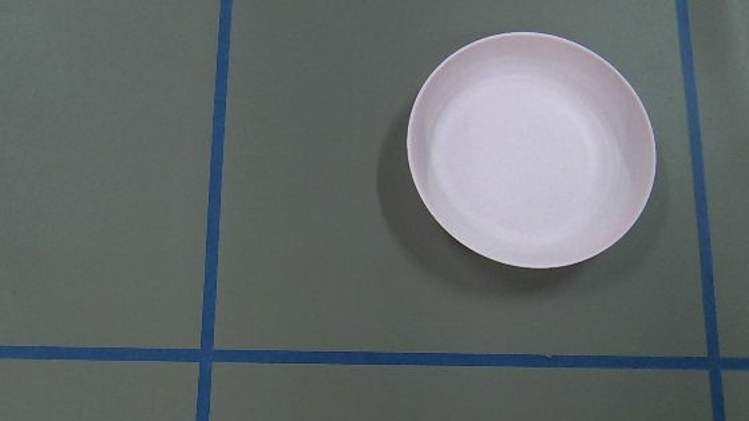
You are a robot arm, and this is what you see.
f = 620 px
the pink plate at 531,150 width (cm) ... 20.0
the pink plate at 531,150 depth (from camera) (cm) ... 51.6
